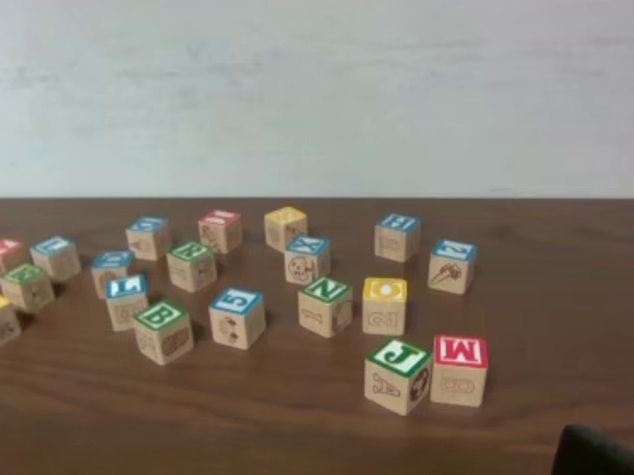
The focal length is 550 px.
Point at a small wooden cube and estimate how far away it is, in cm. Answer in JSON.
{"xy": [397, 363], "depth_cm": 32.5}
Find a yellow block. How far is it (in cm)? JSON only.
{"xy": [387, 289], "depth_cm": 39.4}
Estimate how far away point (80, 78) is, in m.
0.607
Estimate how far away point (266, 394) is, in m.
0.356
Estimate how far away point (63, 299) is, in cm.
47.7
